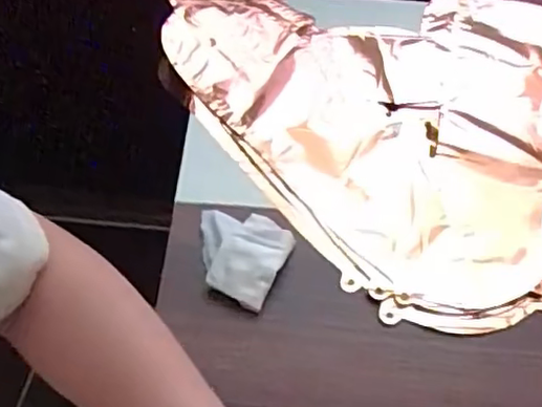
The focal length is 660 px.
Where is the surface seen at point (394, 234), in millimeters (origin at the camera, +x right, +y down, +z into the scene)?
(90, 22, 480)

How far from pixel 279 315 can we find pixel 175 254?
88mm

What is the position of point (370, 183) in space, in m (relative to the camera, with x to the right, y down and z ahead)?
(0.076, -0.016, 0.501)

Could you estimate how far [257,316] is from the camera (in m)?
0.433

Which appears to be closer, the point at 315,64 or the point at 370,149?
the point at 370,149

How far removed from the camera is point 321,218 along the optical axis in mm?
483

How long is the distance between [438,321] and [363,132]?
0.548 ft

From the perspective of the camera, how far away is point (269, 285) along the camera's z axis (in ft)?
1.446

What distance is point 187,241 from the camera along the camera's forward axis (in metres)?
0.473

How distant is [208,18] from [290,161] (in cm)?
18.7

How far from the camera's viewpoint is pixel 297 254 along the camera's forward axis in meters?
0.464

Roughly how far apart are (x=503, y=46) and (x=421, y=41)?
3.07 inches

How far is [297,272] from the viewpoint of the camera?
1.498 ft

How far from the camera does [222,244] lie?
1.495 feet

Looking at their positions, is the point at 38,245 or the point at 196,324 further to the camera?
the point at 196,324

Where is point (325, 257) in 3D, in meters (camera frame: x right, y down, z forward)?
(0.039, 0.038, 0.468)

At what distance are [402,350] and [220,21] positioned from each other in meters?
0.350

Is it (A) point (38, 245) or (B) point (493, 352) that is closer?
(A) point (38, 245)

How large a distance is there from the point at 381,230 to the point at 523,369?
133 millimetres

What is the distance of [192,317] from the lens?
43.3cm

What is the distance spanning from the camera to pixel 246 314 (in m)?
0.435

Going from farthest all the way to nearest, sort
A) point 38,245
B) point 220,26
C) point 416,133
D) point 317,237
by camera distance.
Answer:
point 220,26 → point 416,133 → point 317,237 → point 38,245

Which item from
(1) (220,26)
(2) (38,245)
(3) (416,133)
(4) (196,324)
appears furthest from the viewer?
(1) (220,26)
